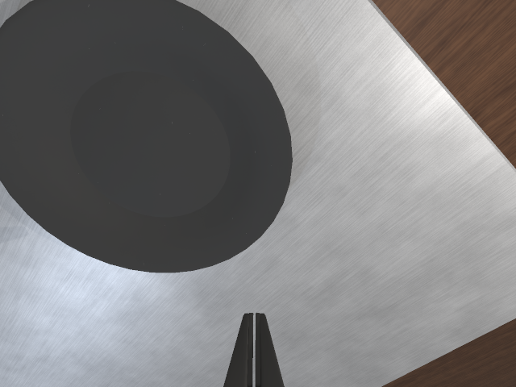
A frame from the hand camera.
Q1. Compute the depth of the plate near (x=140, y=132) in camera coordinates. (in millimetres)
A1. 194

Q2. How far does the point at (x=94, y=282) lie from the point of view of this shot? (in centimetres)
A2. 27.4

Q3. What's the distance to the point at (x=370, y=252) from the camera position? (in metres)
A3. 0.260

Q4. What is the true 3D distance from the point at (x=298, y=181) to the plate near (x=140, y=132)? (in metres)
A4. 0.117

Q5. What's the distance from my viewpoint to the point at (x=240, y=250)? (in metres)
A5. 0.224

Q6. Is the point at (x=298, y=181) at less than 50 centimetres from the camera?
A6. Yep.

